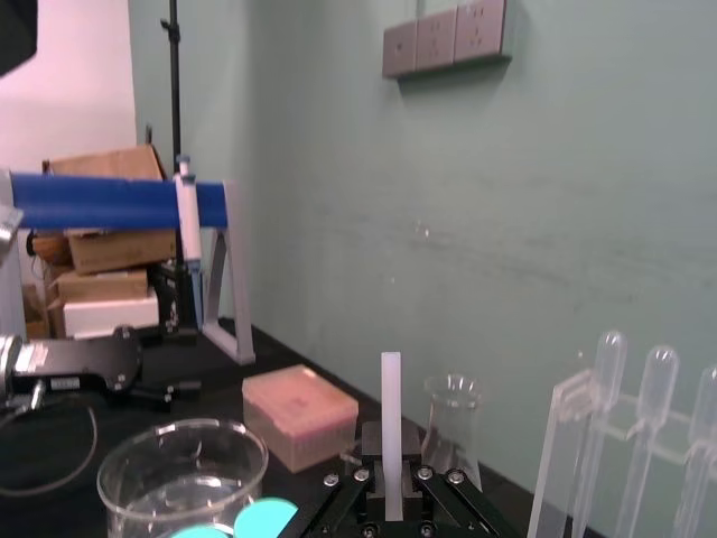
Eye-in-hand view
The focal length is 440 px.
Estimate the camera's range to the spot at 210,83. [m]
Answer:
1.541 metres
Estimate the true distance between the spot at 509,332 and the spot at 615,35. [m]
Answer:
0.447 metres
Find the distance between the spot at 491,401 and the camera. [m]
Answer:
0.782 metres
Calculate the distance from the spot at 333,176 to the spot at 301,105. [m]
Answer:
0.224 metres
Is the spot at 301,105 more in the foreground than the spot at 681,322?
Answer:
no
